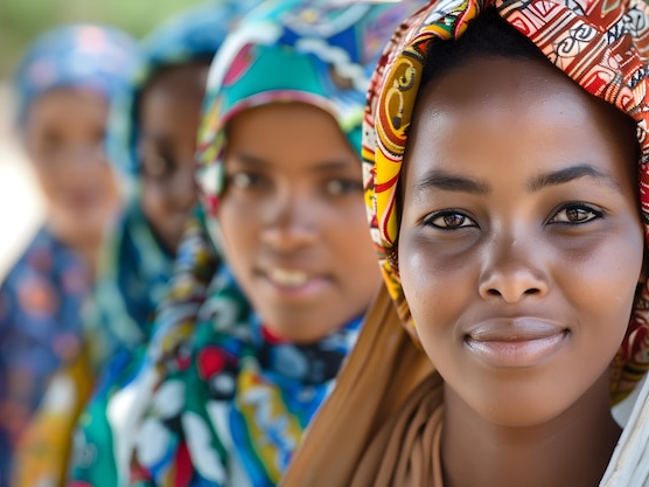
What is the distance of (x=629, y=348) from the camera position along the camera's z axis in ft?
6.41

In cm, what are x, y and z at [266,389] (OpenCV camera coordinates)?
(-14, 36, 275)

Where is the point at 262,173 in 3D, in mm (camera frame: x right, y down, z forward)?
(-149, -167, 2663)

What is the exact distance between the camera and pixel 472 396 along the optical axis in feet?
5.75

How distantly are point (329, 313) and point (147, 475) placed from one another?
1.91ft

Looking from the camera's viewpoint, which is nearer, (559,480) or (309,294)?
(559,480)

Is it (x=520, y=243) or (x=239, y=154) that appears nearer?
(x=520, y=243)

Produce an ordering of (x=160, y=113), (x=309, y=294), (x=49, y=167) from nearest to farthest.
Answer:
(x=309, y=294) < (x=160, y=113) < (x=49, y=167)

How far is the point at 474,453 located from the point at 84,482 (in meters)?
1.39

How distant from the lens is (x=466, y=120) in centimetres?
174

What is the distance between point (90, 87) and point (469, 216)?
3.56m

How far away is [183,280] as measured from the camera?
125 inches

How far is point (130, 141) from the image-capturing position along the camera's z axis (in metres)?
3.78

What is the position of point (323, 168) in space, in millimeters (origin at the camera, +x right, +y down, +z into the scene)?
(-1, -174, 2606)

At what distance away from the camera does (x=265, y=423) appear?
8.87 ft

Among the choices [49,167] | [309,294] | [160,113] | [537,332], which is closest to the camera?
[537,332]

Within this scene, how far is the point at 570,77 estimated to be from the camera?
172 cm

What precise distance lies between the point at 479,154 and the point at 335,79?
3.26 ft

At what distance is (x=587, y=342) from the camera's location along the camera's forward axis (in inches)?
67.6

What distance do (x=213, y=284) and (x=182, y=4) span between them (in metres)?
10.1

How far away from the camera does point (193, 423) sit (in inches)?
107

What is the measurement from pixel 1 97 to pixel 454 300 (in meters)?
13.1

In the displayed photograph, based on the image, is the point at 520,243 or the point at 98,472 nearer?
the point at 520,243
